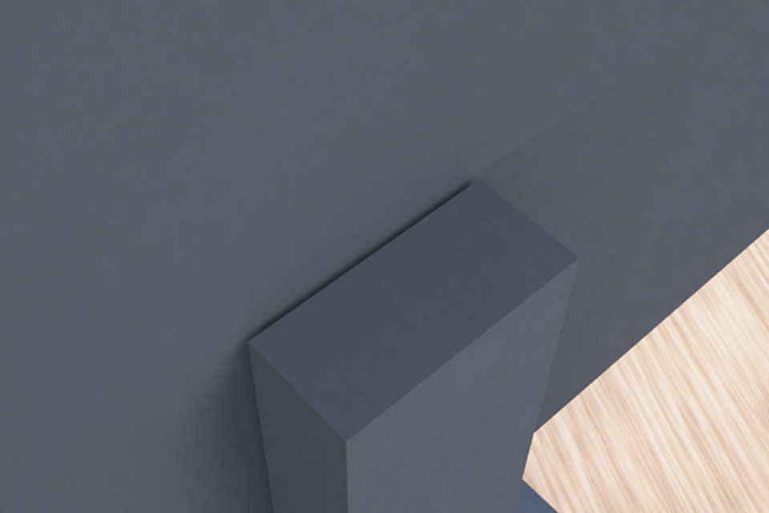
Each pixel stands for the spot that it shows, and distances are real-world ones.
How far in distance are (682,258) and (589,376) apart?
0.158ft

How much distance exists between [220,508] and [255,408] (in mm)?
29

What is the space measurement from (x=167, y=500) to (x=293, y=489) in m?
0.03

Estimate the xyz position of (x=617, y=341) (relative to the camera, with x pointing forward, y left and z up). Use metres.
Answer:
(0.348, -0.075, -0.027)

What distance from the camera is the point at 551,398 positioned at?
1.102ft

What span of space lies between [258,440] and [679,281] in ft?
0.64

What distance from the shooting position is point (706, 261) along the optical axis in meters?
0.37

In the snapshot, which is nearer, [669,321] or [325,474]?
[325,474]

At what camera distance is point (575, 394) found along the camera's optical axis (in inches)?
13.89

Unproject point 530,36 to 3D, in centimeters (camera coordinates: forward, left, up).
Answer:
(18.6, -2.5, 3.8)

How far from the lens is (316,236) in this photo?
0.582ft

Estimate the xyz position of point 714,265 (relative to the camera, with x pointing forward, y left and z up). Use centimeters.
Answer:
(37.6, -11.5, -0.3)

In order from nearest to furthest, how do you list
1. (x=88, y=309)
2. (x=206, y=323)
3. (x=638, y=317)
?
(x=88, y=309) < (x=206, y=323) < (x=638, y=317)

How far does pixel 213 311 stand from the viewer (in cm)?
17.0

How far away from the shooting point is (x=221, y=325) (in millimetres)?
174

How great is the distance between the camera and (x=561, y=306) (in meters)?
0.20

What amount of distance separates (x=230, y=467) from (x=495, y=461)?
6.0cm

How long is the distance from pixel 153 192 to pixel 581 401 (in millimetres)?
382

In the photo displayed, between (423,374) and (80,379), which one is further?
(423,374)

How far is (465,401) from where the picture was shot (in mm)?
196

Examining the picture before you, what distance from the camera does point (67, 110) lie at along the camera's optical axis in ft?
0.40

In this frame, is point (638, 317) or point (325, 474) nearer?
point (325, 474)

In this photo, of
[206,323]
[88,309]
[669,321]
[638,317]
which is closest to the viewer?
[88,309]
